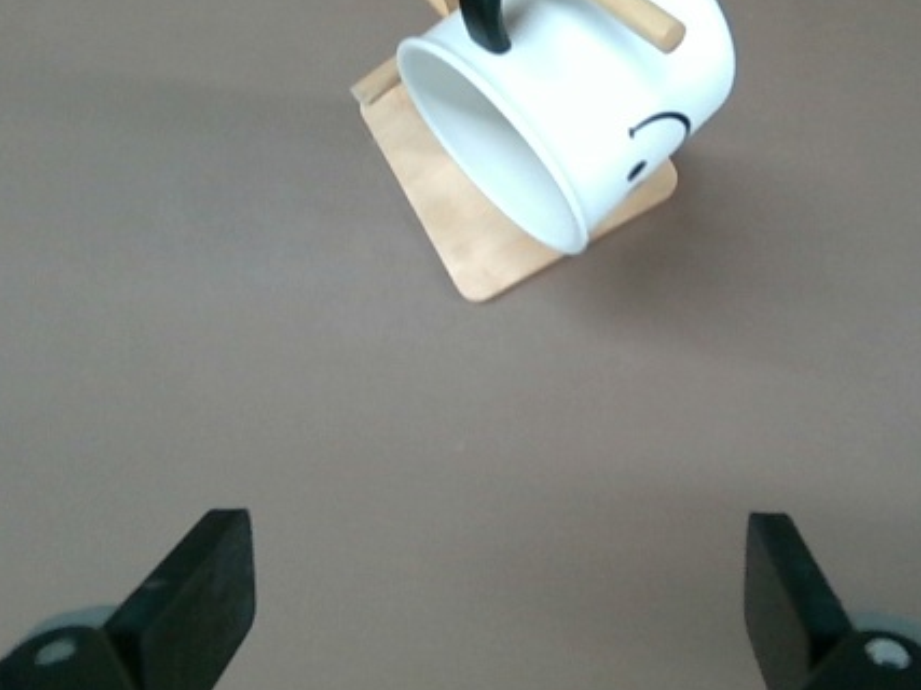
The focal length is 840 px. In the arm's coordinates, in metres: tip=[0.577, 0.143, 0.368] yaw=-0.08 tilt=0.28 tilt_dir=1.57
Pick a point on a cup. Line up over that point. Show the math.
Cup: pixel (557, 123)
Where the gripper would land: (552, 452)
Gap right in the image ≈ 0.012 m
Gap up in the image ≈ 0.116 m
Image right, in the arm's axes = (cos(yaw), sin(yaw)) = (cos(-0.08), sin(-0.08)) = (0.997, -0.080)
Image up, in the arm's axes = (-sin(yaw), cos(yaw)) = (0.080, 0.997)
Move = gap right × image right + gap up × image up = 0.012 × (0.997, -0.080) + 0.116 × (0.080, 0.997) = (0.021, 0.115) m
New position = tip + move = (0.577, 0.143) + (0.021, 0.115) = (0.598, 0.258) m
Distance to move = √(0.021² + 0.115²) = 0.117 m
Already lined up (within 0.02 m)? 0.117 ≥ 0.02, so no
